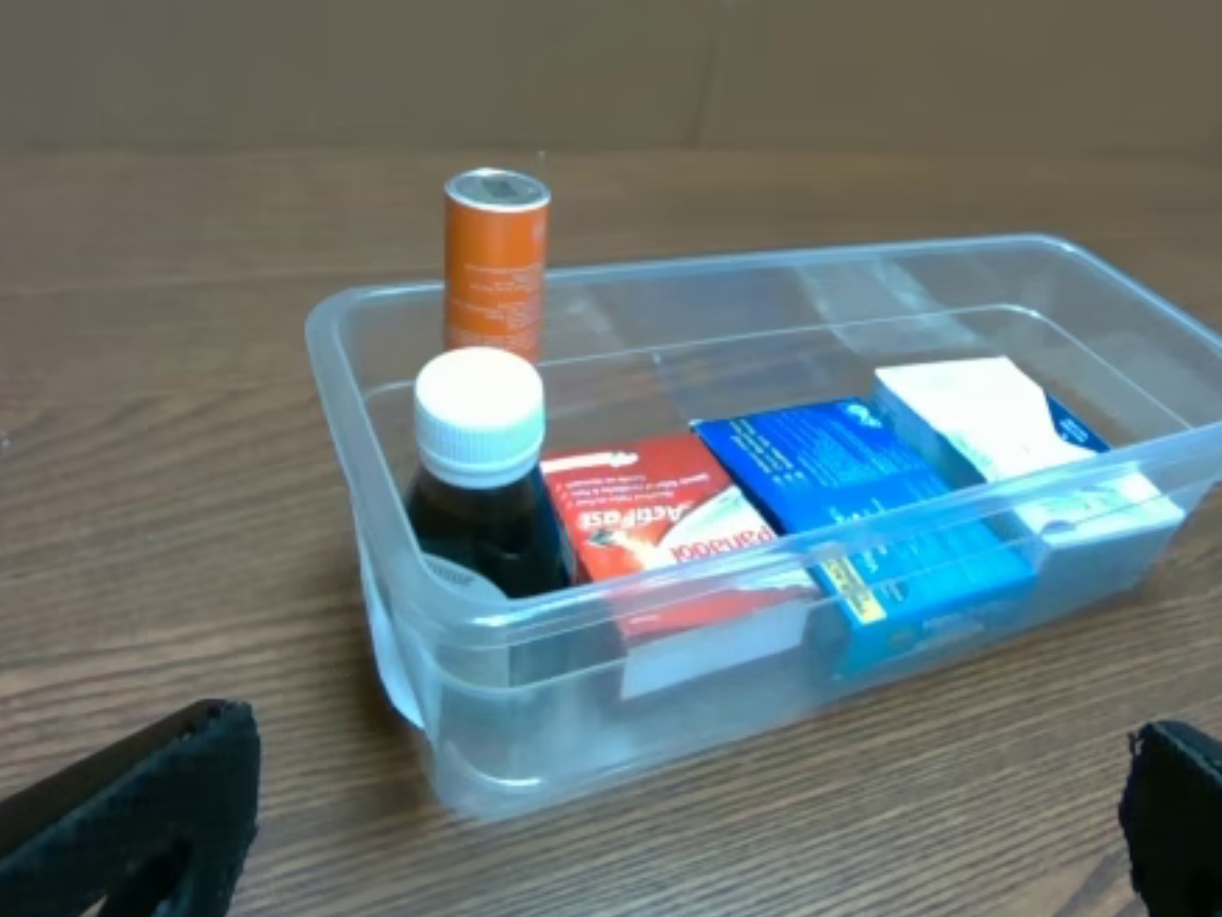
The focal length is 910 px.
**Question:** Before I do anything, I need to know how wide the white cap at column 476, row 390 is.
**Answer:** 2.9 centimeters

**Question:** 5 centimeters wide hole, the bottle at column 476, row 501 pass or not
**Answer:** yes

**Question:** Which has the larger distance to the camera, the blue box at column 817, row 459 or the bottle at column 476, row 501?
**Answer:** the blue box

